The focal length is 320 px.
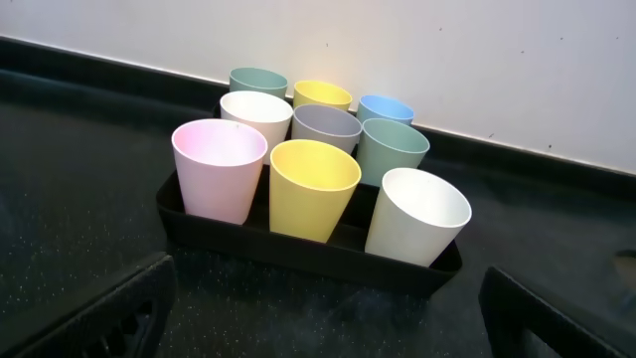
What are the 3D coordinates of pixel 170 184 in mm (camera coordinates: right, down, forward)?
(-121, 4, 276)

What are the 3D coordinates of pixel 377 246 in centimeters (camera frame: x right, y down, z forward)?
(5.6, 5.6, 27.5)

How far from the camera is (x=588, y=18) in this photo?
16.32 inches

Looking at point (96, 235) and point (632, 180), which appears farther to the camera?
point (632, 180)

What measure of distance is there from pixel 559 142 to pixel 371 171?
36.7cm

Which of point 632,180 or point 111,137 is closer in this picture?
point 111,137

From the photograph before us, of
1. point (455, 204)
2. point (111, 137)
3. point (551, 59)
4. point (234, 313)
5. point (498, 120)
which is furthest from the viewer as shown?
point (498, 120)

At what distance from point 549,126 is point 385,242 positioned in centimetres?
40.7

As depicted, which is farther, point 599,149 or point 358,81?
point 599,149

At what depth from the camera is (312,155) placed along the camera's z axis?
29.8 cm

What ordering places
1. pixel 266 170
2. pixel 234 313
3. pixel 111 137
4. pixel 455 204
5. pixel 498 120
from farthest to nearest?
pixel 498 120
pixel 111 137
pixel 266 170
pixel 455 204
pixel 234 313

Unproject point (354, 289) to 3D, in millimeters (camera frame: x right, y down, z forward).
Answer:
(37, 95, 278)

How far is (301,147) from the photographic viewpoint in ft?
0.961

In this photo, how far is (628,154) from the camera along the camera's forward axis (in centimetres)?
51.3

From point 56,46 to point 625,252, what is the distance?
2.734 feet

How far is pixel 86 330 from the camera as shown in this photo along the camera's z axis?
2.47 inches

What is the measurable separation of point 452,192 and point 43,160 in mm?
407

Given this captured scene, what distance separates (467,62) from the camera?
17.65 inches

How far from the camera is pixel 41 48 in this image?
17.57 inches

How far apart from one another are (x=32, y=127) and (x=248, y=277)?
0.333 m

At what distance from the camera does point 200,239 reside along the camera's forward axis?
26.8cm

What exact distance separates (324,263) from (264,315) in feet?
0.215

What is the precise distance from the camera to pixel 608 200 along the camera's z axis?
54.4cm
